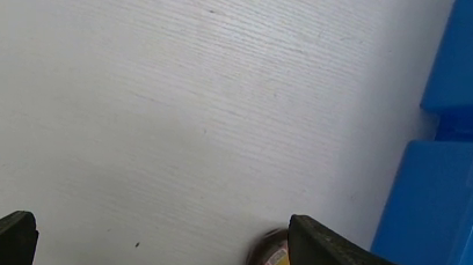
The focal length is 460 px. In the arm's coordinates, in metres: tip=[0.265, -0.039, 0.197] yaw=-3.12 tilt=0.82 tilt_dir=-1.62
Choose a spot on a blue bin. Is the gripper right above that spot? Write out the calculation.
Blue bin: at (468, 218)
Where the gripper would land: (153, 179)
Error right in the image ≈ 0.164 m
Error up in the image ≈ -0.014 m
Image right, in the arm's axes = (cos(yaw), sin(yaw)) = (cos(-3.12), sin(-3.12)) = (-1.000, -0.022)
Image up, in the arm's axes = (-sin(yaw), cos(yaw)) = (0.022, -1.000)
Move = error right · image right + error up · image up = 0.164 · (-1.000, -0.022) + (-0.014) · (0.022, -1.000) = (-0.164, 0.010) m
New position = tip + move = (0.265, -0.039) + (-0.164, 0.010) = (0.101, -0.029) m
Distance to move = √((-0.164)² + 0.010²) = 0.164 m
Lined up (within 0.02 m)? 0.164 ≥ 0.02, so no
